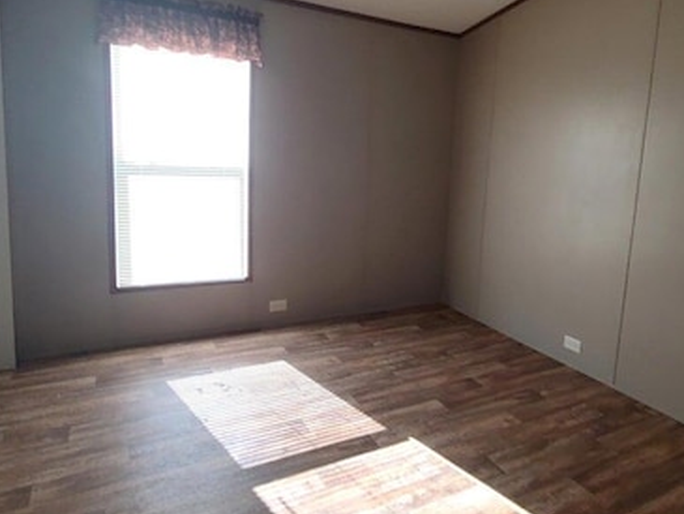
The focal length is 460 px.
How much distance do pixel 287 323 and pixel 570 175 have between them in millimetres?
2557

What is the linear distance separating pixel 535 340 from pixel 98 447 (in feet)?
9.43

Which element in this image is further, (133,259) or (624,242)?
(133,259)

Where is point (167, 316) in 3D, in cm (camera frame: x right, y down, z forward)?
(-124, 41, 364)

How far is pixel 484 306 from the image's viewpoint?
4029mm

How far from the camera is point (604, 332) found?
2897mm

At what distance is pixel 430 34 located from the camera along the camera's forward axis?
3.99 m

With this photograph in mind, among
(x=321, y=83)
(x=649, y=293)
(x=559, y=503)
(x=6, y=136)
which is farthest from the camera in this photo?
(x=321, y=83)

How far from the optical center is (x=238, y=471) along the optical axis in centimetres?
221

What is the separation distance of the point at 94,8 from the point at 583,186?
3437 millimetres

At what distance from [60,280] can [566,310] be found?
11.4 feet

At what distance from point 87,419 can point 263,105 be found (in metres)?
2.33

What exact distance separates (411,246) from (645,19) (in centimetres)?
261

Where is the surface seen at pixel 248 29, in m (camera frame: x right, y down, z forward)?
(-0.66, -1.70, 3.38)

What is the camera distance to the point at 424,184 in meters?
4.26

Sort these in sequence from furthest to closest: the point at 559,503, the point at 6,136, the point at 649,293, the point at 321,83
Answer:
the point at 321,83, the point at 6,136, the point at 649,293, the point at 559,503

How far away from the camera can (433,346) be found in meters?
3.58

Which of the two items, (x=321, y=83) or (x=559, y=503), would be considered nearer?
(x=559, y=503)

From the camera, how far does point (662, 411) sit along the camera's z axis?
8.41ft

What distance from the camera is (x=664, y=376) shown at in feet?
8.35

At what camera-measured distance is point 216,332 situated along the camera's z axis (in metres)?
3.80

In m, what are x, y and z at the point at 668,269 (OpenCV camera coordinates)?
(1.94, 0.07, 2.46)

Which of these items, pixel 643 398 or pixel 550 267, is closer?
pixel 643 398
